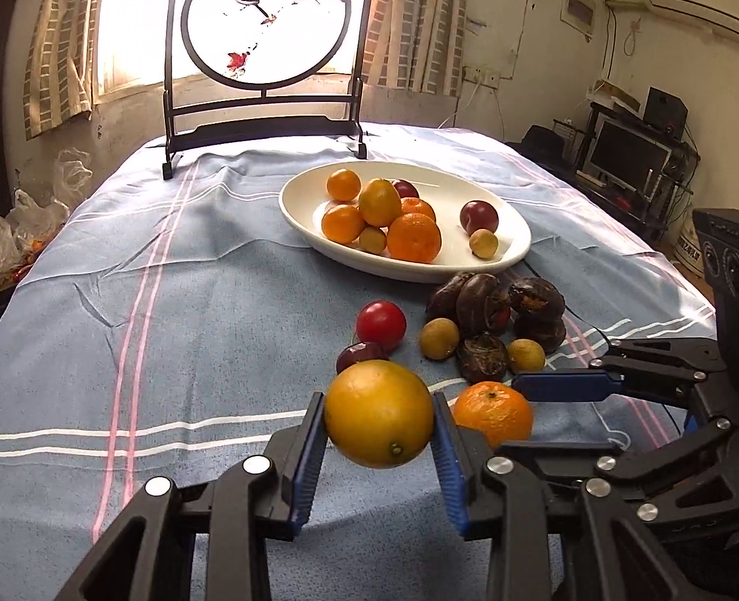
**I'd like to know how much farther the round-panel stand near (x=265, y=121) is than the yellow-orange citrus near (x=380, y=413) from where the camera is. No need to be exact. Use a full sentence.**
Seen from the camera, the round-panel stand near (x=265, y=121) lies further off than the yellow-orange citrus near (x=380, y=413) by about 429 mm.

**Seen from the camera, which is farther off, the spot at (x=405, y=247) or the spot at (x=291, y=454)? Use a full sentence.**
From the camera's viewpoint, the farther of the spot at (x=405, y=247) and the spot at (x=291, y=454) is the spot at (x=405, y=247).

**What's the range from the camera to the spot at (x=184, y=387)? No need to be exact. Use a full sentence.**
Relative to the camera, the spot at (x=184, y=387) sits at a depth of 171 mm.

**The spot at (x=261, y=89) closer than the spot at (x=515, y=505)?**
no

**Please determine how far apart the yellow-orange citrus near (x=380, y=413) and the spot at (x=291, y=454) are. No need to be exact. Use a full sentence.**
The real-world distance between the yellow-orange citrus near (x=380, y=413) and the spot at (x=291, y=454) is approximately 28 mm.

**Does the spot at (x=195, y=400) lie beyond 96 mm of the camera?**
yes

**From the camera, how far is the spot at (x=583, y=197)? No need to be exact. Use a full sentence.**
In camera coordinates, the spot at (x=583, y=197) has a depth of 539 mm.

**How far are the spot at (x=184, y=387) and the round-panel stand near (x=265, y=121) from each other? No need to be exact. Use a full sentence.**
The distance from the spot at (x=184, y=387) to the round-panel stand near (x=265, y=121) is 520 mm.

